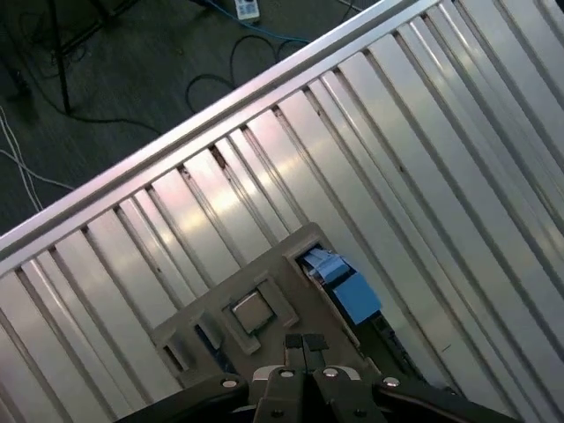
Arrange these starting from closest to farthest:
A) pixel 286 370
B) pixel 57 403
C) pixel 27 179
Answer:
pixel 286 370 < pixel 57 403 < pixel 27 179

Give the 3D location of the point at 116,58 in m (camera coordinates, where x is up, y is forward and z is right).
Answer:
(0.545, 1.201, -0.566)

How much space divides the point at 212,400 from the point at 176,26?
4.481 feet

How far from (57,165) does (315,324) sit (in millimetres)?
1191

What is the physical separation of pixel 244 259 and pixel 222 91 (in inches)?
39.00

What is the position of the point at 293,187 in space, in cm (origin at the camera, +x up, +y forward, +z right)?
(3.0, 37.6, 1.4)

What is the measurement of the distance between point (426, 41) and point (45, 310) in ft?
1.66

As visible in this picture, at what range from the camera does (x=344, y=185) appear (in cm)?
37.8

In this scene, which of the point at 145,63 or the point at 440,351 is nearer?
the point at 440,351

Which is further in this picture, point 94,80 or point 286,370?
point 94,80

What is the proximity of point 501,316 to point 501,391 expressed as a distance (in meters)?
0.08

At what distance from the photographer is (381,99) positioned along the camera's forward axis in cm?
38.3

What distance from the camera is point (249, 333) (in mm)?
351

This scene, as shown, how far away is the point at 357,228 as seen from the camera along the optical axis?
14.85 inches

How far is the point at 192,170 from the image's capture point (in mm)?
372

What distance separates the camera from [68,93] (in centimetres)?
119.6

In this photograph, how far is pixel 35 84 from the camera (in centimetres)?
119.0

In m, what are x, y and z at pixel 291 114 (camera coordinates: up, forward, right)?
(0.110, 0.378, 0.012)

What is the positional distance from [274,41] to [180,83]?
1.194ft

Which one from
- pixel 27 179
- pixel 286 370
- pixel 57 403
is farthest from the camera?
pixel 27 179

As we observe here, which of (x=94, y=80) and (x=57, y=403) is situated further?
(x=94, y=80)

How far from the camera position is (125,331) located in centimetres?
36.3

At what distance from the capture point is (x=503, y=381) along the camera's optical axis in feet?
1.23
